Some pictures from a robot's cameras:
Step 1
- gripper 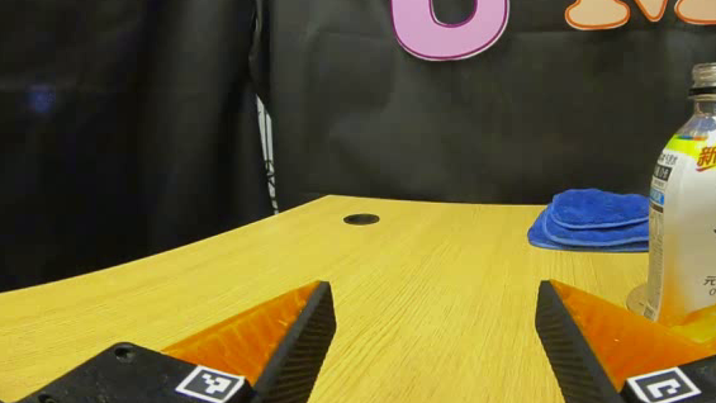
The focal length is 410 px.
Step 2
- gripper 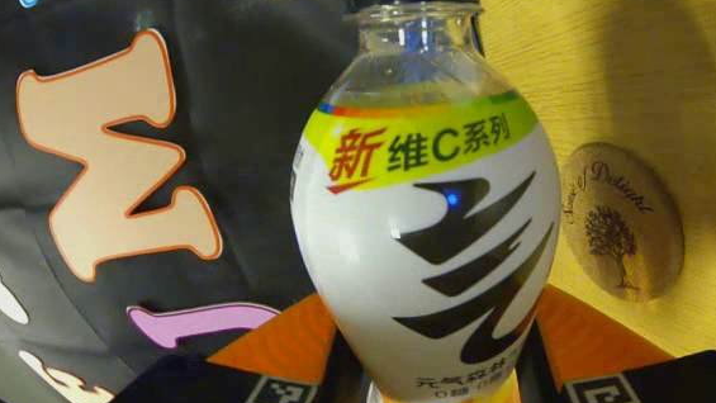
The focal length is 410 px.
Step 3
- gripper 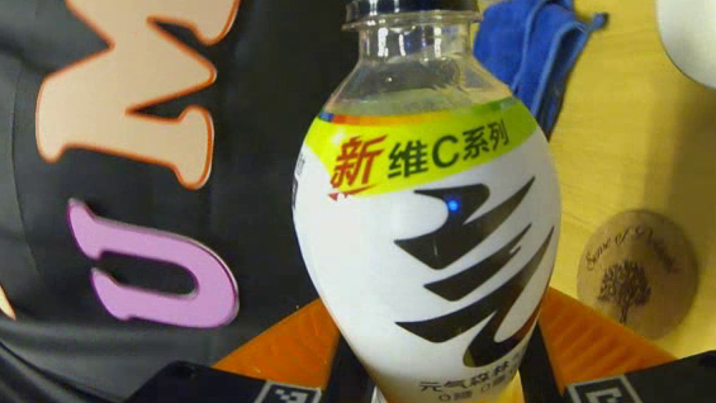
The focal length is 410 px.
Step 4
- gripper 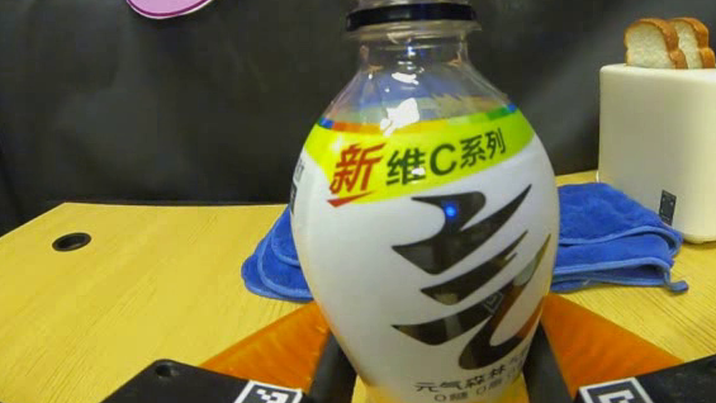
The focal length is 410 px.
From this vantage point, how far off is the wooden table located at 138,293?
32.8 cm.

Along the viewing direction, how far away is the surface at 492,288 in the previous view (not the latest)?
7.3 cm.

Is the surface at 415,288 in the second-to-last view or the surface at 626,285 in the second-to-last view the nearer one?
The surface at 415,288 in the second-to-last view.

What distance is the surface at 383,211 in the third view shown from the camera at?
7.1 cm.

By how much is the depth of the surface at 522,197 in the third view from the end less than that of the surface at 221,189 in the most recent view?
57.7 cm.

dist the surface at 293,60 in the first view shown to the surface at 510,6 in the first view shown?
41.7 cm.

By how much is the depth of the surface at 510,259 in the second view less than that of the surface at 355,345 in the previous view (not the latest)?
2.5 cm.

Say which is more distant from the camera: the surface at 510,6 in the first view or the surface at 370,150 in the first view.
The surface at 370,150 in the first view.

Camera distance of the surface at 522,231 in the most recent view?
7.4 cm.

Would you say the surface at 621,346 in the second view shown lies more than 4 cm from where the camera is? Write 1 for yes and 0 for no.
1

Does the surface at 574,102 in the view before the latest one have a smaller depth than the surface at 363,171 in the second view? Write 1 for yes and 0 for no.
0

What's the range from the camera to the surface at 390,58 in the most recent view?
7.9 cm.

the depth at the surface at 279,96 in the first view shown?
75.7 cm.

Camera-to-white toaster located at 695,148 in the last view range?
23.5 cm.

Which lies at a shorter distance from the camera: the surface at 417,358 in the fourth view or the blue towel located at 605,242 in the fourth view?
The surface at 417,358 in the fourth view.

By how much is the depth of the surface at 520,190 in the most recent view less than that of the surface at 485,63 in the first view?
53.4 cm.

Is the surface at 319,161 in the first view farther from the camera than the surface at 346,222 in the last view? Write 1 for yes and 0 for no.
1

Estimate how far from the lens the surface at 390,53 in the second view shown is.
7.5 cm.

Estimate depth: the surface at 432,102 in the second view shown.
6.9 cm.

